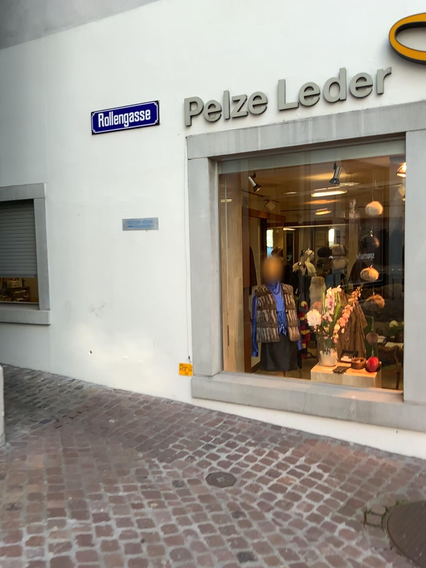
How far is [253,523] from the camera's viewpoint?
2.53 m

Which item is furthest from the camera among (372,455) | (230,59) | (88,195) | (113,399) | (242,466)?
(88,195)

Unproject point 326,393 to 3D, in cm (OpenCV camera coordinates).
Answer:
(87, 86, 366)

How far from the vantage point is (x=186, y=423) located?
381cm

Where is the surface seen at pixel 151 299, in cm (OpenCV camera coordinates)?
(-58, 16, 436)

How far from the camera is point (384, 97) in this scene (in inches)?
130

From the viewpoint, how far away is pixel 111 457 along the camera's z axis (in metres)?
3.17

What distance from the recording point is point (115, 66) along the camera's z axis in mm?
4316

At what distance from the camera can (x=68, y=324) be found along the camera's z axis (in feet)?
15.7

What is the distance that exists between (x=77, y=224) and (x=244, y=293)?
1.78 meters

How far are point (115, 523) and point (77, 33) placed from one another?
423 cm

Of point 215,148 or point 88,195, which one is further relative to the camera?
point 88,195

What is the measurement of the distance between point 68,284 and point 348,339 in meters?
2.79

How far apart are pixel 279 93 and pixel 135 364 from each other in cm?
269

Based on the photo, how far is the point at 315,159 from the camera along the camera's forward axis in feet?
12.3

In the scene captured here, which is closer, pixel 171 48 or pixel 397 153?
pixel 397 153

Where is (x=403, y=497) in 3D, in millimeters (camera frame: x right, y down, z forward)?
(1158, 1309, 2879)

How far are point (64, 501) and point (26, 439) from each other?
0.94m

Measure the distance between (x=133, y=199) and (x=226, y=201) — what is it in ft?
2.83

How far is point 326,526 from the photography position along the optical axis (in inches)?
101

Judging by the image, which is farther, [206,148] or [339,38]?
[206,148]

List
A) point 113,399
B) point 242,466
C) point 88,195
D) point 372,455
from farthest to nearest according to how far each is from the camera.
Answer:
point 88,195, point 113,399, point 372,455, point 242,466

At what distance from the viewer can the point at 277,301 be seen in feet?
15.0
